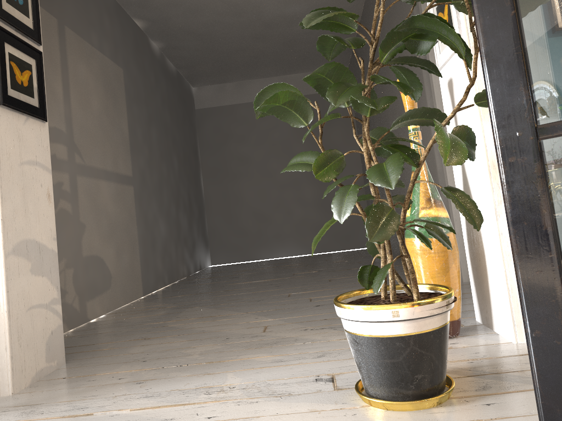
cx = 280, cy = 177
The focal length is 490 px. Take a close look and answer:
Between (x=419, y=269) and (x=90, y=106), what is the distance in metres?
3.11

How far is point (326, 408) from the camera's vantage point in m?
1.41

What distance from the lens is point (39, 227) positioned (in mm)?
2243

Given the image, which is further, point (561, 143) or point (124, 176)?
point (124, 176)

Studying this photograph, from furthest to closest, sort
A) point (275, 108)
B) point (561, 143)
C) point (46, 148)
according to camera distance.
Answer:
point (46, 148), point (275, 108), point (561, 143)

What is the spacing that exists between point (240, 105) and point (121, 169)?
3.88 metres

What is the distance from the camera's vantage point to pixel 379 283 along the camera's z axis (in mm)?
1368

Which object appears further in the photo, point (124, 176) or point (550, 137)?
point (124, 176)

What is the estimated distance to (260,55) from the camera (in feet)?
23.2

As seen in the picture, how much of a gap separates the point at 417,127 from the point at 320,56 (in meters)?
5.55

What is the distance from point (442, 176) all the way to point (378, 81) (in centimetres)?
223

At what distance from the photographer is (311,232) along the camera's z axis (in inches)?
310

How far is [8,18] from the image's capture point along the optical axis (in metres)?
2.18

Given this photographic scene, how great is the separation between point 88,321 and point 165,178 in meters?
2.62

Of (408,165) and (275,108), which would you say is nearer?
(275,108)

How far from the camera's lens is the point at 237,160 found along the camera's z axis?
8.06m

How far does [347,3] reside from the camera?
565 cm

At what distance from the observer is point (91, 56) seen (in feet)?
13.7

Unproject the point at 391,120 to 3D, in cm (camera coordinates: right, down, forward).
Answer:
(113, -58, 497)

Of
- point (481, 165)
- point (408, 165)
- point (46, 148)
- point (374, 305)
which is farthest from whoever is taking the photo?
point (408, 165)

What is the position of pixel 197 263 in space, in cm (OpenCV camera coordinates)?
(-121, 125, 700)

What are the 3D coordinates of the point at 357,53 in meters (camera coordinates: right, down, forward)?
(1.07, -1.75, 6.85)

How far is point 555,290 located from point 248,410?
96 centimetres
